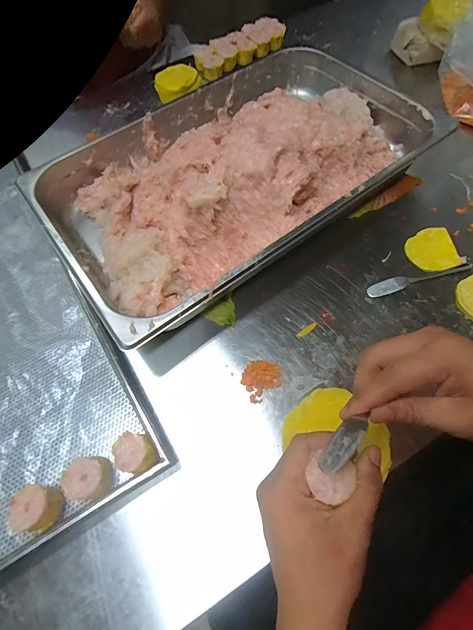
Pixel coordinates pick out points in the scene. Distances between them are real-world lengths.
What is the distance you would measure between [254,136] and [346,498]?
1.303 feet

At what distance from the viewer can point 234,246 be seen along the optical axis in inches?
17.38

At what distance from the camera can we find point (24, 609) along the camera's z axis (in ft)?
1.015

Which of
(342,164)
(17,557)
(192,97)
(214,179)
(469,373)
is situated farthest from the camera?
(192,97)

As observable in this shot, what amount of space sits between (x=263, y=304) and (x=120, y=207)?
0.244 meters

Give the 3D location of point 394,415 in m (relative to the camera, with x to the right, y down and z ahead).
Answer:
(0.112, 0.071, 0.239)

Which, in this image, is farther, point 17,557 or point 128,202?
point 128,202

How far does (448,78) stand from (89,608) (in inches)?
33.45

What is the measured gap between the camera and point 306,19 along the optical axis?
0.748m

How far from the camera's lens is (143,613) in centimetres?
29.8

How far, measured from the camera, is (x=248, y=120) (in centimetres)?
47.6

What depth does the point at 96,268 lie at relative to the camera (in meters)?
0.448

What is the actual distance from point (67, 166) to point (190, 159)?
0.193 meters

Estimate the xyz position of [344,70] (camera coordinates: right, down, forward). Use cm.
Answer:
(17.5, -39.5, 54.3)

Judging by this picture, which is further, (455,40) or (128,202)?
(455,40)

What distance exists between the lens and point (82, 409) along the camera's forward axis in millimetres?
382

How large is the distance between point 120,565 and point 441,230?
0.540 meters

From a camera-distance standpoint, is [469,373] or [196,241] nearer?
[469,373]

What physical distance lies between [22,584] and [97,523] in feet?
0.266

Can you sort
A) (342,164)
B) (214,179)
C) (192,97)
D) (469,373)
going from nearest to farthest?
(469,373) < (214,179) < (342,164) < (192,97)

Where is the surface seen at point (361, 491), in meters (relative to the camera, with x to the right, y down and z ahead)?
(0.085, 0.120, 0.229)

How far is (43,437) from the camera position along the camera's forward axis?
0.372 m

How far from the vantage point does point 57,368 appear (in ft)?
1.316
